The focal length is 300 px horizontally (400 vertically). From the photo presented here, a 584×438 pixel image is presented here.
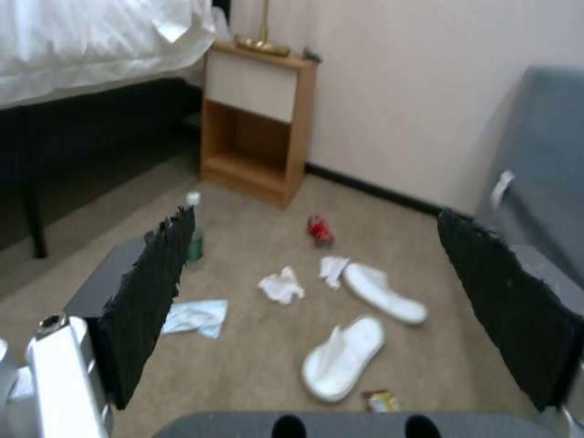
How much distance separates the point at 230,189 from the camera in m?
1.291

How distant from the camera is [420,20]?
4.053ft

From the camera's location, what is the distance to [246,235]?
3.469 feet

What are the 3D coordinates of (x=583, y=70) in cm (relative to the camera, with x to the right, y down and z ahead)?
(105.1, -40.4, 106.5)

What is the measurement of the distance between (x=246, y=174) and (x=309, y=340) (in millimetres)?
677

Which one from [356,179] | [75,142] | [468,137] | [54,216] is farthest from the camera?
[356,179]

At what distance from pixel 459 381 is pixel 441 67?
0.974 metres

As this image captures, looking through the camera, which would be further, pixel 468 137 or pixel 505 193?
pixel 468 137

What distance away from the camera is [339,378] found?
0.657 meters

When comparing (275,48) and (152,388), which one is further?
(275,48)

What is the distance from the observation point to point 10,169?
2.185 feet

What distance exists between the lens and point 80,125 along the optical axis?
815 millimetres

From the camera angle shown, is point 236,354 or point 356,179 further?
point 356,179

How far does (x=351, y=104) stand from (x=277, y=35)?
17.25 inches

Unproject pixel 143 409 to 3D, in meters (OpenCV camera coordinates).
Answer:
(-0.286, 0.275, 0.563)

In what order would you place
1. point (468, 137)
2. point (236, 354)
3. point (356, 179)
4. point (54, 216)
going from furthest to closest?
point (356, 179) → point (468, 137) → point (54, 216) → point (236, 354)

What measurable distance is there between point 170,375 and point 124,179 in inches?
31.67

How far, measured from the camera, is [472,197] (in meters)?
1.370

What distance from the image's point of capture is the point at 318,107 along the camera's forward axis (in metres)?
1.461

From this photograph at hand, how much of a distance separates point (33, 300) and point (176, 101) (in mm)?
715

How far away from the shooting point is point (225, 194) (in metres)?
1.247

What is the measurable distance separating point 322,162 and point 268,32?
21.38 inches

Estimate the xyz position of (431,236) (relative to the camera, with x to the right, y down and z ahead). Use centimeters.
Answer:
(60.7, 5.8, 128.9)
